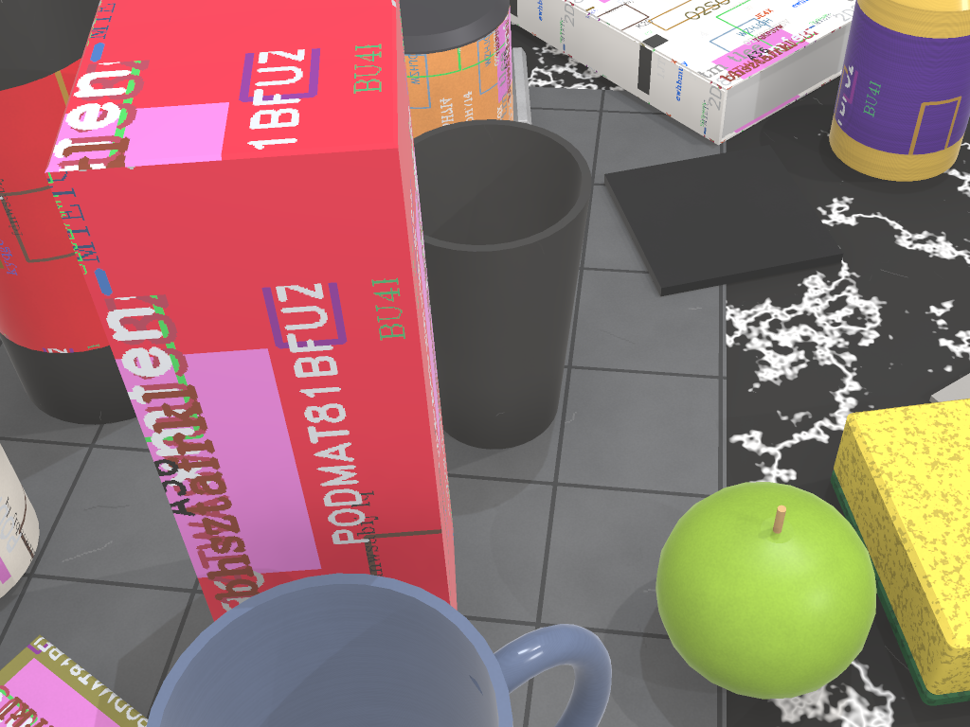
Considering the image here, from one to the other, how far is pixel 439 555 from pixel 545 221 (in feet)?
0.509

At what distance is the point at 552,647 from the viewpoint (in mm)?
290

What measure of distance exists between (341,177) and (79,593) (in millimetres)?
247

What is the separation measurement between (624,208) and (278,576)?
0.916ft

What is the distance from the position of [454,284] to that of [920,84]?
0.257 meters

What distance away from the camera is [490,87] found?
450 millimetres

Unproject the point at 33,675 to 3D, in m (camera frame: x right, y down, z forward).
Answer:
(-0.136, 0.094, 0.362)

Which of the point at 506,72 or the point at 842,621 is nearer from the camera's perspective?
the point at 842,621

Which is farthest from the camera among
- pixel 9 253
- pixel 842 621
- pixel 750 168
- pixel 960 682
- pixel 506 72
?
pixel 750 168

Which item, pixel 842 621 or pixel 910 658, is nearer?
pixel 842 621

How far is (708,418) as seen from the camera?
1.502 feet

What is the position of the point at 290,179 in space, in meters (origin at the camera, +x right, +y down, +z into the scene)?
(-0.037, -0.035, 0.227)

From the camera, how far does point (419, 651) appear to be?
11.87 inches

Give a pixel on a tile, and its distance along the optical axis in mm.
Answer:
[720, 220], 531 mm

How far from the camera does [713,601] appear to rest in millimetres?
344

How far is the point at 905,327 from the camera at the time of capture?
0.488m

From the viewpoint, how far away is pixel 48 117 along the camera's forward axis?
0.374 m

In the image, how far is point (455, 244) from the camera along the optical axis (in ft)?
1.215
